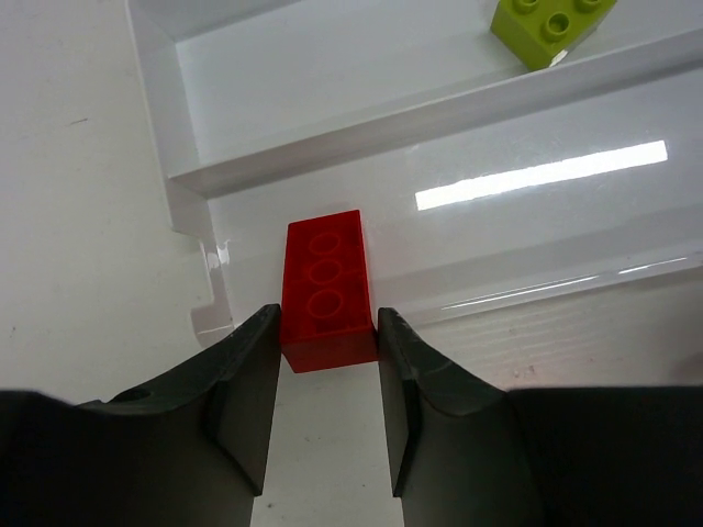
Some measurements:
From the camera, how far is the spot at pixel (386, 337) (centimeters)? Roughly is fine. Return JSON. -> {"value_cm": 12}
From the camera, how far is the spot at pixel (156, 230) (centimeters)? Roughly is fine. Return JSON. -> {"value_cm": 21}
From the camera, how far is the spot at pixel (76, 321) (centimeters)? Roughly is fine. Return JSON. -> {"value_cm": 22}
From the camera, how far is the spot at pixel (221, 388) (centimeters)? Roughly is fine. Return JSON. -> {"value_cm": 8}
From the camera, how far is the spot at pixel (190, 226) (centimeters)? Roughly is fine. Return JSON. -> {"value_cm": 18}
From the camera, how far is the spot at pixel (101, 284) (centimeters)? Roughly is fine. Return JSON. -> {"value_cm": 22}
